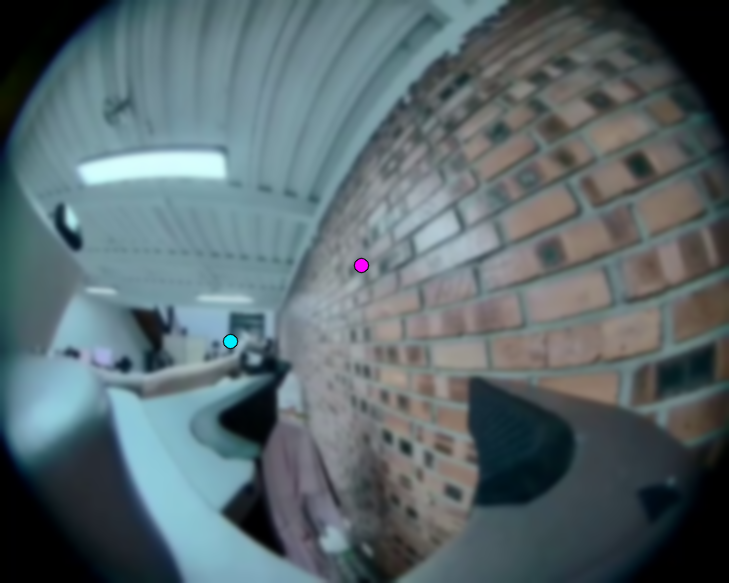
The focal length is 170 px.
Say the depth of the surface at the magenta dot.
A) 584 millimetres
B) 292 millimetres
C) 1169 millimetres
A
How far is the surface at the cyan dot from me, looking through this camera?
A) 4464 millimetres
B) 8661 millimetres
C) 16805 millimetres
A
